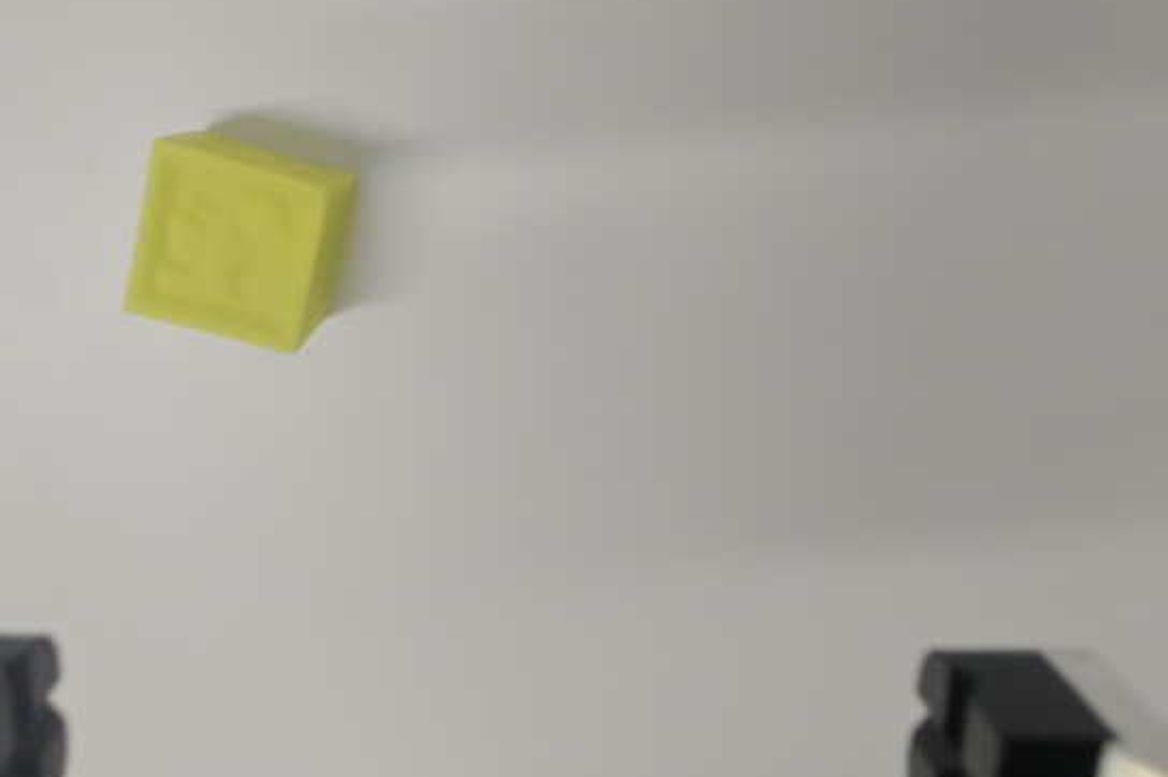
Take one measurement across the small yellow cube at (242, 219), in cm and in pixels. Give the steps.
True span ≈ 6.3 cm
Edge pixels: (216, 332), (260, 148)
Span in the image = sqrt((260 - 216)^2 + (332 - 148)^2) = 189 px
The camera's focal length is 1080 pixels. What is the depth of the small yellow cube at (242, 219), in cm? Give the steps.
Distance = focal length * true span / span in the image = 1080 * 6.3 / 189 = 36.0 cm
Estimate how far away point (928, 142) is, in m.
0.371
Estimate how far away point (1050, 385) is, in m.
0.391
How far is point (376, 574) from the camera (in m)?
0.416
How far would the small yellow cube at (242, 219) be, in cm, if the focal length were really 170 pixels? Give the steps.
Distance = focal length * true span / span in the image = 170 * 6.3 / 189 = 5.7 cm
